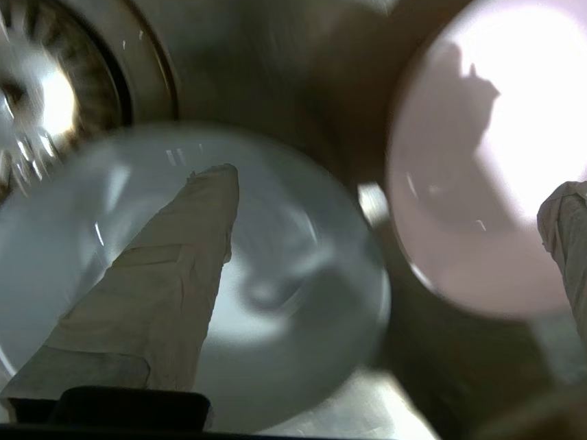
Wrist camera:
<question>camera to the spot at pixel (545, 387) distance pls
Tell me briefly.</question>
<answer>It's roughly 25.1 cm from the lens.</answer>
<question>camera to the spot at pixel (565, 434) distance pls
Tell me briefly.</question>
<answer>It's roughly 23.7 cm from the lens.</answer>
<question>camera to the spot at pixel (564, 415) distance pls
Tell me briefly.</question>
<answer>It's roughly 24.1 cm from the lens.</answer>
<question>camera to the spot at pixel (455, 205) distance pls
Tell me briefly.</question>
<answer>It's roughly 20.8 cm from the lens.</answer>
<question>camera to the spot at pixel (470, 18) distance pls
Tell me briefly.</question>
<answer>It's roughly 17.5 cm from the lens.</answer>
